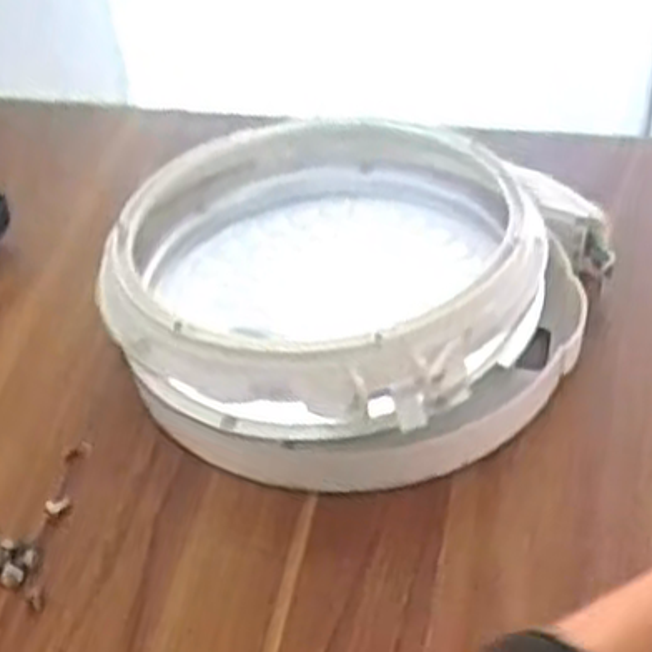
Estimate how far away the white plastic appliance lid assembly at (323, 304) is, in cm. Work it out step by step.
Edge pixels: (99, 265), (614, 265)
Physical size ~ 23.9 cm
Size in the image = 614 - 99 = 515 px
Focal length ~ 1220 px
Distance from the camera = focal length * physical size / size in the image = 1220 * 23.9 / 515 = 56.6 cm
